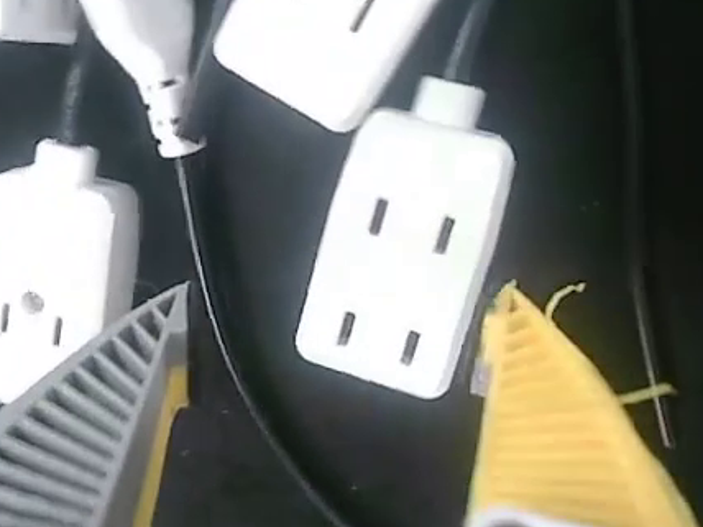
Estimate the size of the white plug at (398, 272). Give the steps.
Physical size ≈ 5.6 cm
Edge pixels: (365, 380), (457, 84)
Apparent size = √((457 − 365)² + (380 − 84)²) = 310 px
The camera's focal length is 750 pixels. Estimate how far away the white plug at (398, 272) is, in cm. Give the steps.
Distance = focal length × physical size / apparent size = 750 × 5.6 / 310 = 13.5 cm
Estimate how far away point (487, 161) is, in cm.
12.9
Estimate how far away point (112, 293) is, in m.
0.158
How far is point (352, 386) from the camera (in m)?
0.161
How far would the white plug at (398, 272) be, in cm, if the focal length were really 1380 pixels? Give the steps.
Distance = focal length × physical size / apparent size = 1380 × 5.6 / 310 = 24.9 cm
